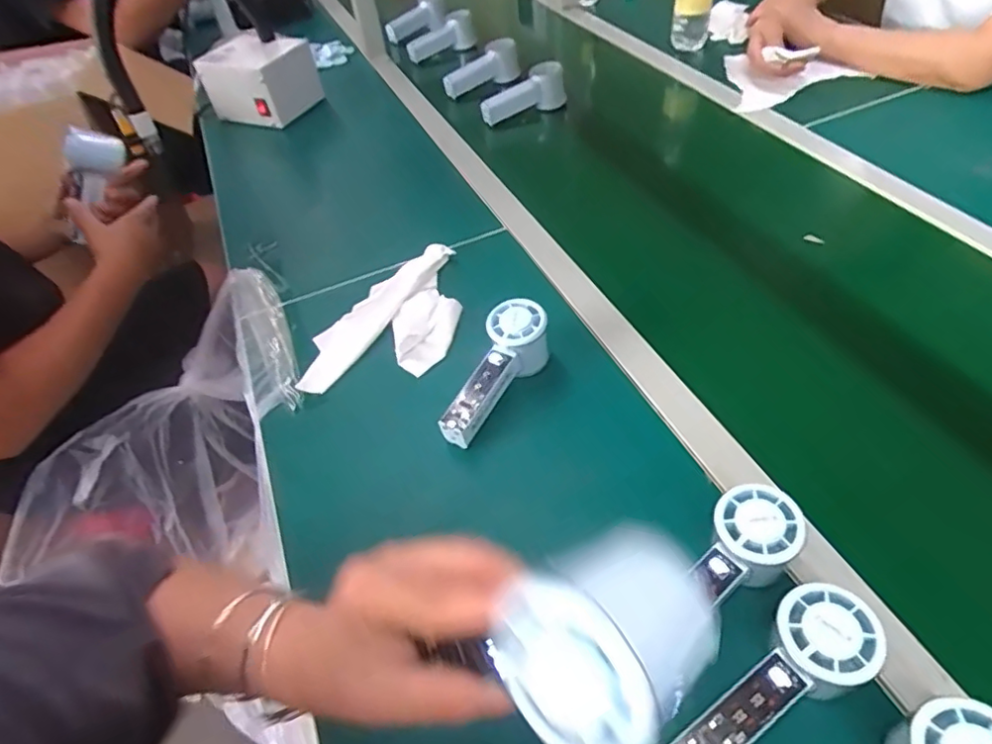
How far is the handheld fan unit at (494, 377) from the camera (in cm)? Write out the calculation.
Opposite edges: (535, 301), (465, 449)
Real size ≈ 15.7 cm
Size in the image = √((535 - 465)² + (449 - 301)²) = 164 px
Focal length ≈ 590 px
Depth = focal length · real size / size in the image = 590 · 15.7 / 164 = 56.5 cm
